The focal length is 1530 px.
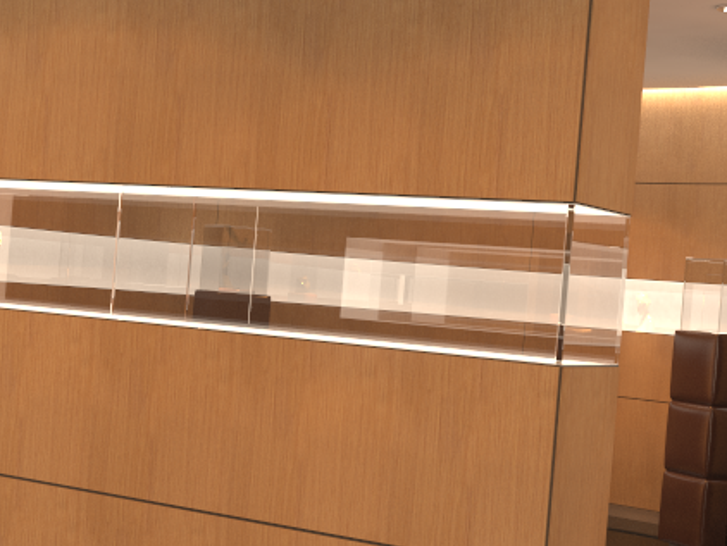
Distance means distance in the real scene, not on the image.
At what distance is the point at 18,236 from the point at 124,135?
0.51m

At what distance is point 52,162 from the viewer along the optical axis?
4637mm

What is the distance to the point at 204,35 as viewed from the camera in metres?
4.38

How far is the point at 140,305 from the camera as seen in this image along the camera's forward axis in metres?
4.45

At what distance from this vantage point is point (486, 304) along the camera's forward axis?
12.8 feet

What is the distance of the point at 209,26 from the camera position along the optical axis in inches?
172

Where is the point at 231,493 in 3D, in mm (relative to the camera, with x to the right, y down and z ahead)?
(-369, 617, 4256)

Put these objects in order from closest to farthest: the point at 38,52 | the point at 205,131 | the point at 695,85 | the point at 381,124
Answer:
the point at 381,124 → the point at 205,131 → the point at 38,52 → the point at 695,85

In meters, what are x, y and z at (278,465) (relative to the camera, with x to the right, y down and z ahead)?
(-0.23, 0.53, 4.18)

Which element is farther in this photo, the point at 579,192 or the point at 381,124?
the point at 381,124

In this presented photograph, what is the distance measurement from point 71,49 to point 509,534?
199cm

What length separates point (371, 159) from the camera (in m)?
4.09

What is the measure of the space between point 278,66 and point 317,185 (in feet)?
1.19

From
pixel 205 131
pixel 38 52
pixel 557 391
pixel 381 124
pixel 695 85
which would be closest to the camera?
pixel 557 391

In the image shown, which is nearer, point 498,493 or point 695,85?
point 498,493

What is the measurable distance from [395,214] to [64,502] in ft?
4.56

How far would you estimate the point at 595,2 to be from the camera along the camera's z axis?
3816 millimetres

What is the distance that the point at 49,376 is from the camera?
461 centimetres

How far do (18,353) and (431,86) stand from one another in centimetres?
159

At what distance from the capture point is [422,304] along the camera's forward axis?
3996mm

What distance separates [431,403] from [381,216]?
0.52m

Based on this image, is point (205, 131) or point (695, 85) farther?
point (695, 85)

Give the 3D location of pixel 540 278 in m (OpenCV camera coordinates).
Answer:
(0.44, 0.01, 3.84)
